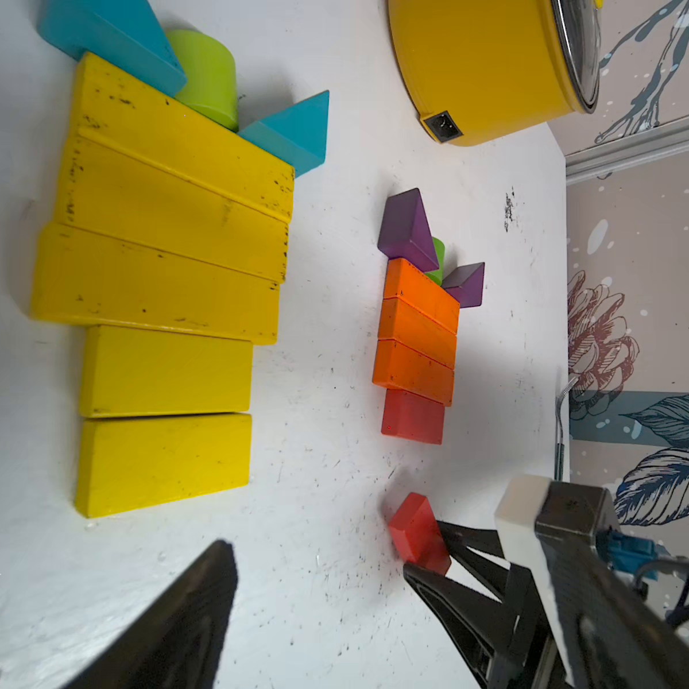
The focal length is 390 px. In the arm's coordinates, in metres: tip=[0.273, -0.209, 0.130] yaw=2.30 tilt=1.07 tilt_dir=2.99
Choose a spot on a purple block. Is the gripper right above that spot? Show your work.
Purple block: pixel (405, 240)
Spot straight below the gripper: (187, 493)
Error right in the picture ≈ 0.131 m
Error up in the picture ≈ 0.133 m
Picture right, in the arm's axes = (cos(yaw), sin(yaw)) = (cos(2.30), sin(2.30)) = (-0.666, 0.746)
Picture up, in the arm's axes = (-sin(yaw), cos(yaw)) = (-0.746, -0.666)
Move = error right × picture right + error up × picture up = 0.131 × (-0.666, 0.746) + 0.133 × (-0.746, -0.666) = (-0.186, 0.009) m
Goal = tip + move = (0.273, -0.209) + (-0.186, 0.009) = (0.087, -0.200) m
Distance to move = √((-0.186)² + 0.009²) = 0.186 m
Lined up (within 0.02 m)? 0.186 ≥ 0.02, so no
